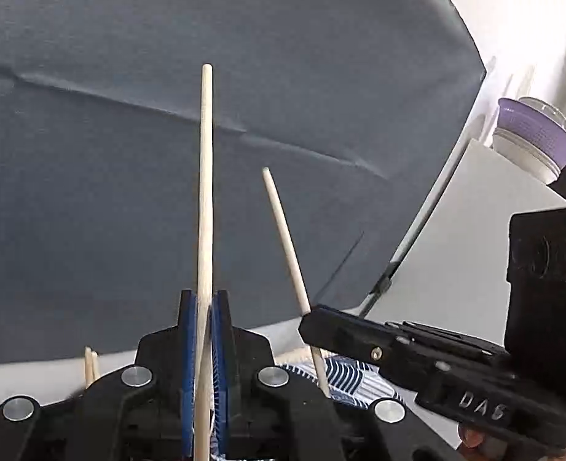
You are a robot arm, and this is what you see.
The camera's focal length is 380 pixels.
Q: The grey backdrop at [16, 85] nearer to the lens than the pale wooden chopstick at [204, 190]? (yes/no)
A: No.
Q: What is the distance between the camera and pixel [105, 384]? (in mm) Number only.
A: 71
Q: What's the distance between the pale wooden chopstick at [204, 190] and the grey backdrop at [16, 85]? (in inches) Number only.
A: 6.4
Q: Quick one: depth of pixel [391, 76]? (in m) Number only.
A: 0.465
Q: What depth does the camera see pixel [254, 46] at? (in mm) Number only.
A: 300
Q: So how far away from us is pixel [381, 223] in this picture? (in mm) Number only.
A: 706
